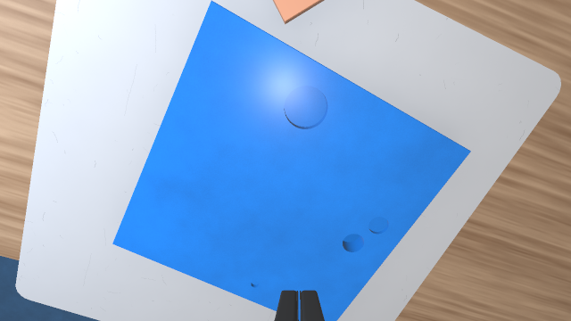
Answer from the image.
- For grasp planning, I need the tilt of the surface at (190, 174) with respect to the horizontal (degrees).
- 0 degrees
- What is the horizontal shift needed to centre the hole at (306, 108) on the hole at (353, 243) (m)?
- 0.121 metres
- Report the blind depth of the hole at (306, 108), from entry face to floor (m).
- 0.008 metres
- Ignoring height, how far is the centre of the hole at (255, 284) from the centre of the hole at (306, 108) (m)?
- 0.162 metres
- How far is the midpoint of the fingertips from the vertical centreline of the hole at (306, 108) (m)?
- 0.102 metres
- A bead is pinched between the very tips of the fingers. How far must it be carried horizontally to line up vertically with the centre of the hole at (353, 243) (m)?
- 0.050 metres
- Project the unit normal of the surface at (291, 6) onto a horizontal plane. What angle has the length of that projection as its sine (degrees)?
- 0 degrees
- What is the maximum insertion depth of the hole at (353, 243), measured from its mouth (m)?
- 0.014 metres
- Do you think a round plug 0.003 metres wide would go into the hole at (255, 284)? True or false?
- true
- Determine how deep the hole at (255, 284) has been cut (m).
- 0.003 metres
